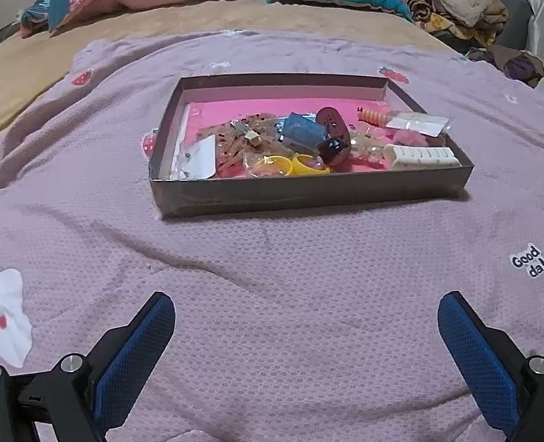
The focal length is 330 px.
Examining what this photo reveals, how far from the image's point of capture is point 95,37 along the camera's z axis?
79.1cm

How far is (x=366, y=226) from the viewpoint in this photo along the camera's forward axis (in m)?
0.27

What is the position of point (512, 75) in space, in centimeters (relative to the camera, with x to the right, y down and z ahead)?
(120.7, -74.2, 119.0)

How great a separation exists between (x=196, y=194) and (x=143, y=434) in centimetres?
18.1

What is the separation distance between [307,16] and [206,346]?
3.375 ft

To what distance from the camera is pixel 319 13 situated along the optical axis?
0.93 metres

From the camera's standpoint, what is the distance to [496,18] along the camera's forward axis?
1277 millimetres

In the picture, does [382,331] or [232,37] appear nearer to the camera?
[382,331]

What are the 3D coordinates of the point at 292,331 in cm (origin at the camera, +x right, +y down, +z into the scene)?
(1.3, 7.2, 20.4)

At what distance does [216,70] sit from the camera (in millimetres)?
483

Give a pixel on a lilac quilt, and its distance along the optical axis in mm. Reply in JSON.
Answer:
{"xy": [305, 294], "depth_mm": 224}

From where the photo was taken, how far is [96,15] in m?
0.99

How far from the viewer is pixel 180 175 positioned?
0.30 metres

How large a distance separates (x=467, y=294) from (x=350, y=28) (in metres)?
0.87

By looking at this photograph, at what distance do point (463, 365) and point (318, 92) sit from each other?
0.42 m

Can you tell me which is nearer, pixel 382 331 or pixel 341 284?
pixel 382 331

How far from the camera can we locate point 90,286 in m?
0.22

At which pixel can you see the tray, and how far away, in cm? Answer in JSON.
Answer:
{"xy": [305, 191], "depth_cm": 26.6}
